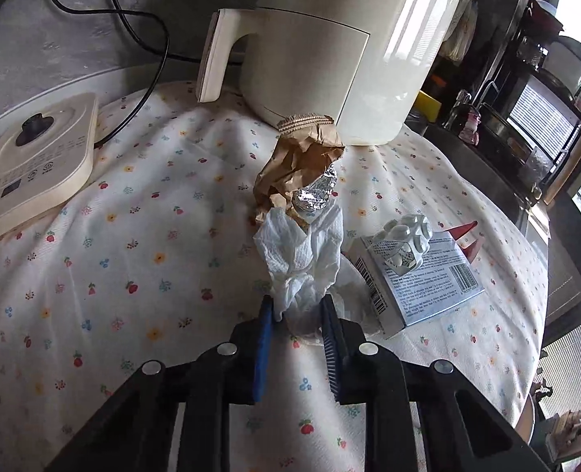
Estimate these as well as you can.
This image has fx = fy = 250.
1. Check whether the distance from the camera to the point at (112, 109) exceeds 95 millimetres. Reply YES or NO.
YES
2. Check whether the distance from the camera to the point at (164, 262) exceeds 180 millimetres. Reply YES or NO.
NO
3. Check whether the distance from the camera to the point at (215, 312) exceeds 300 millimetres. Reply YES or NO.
NO
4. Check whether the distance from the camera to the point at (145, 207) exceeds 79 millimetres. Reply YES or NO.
YES
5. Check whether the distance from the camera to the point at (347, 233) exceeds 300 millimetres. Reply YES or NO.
NO
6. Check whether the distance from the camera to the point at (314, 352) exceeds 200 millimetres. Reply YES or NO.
NO
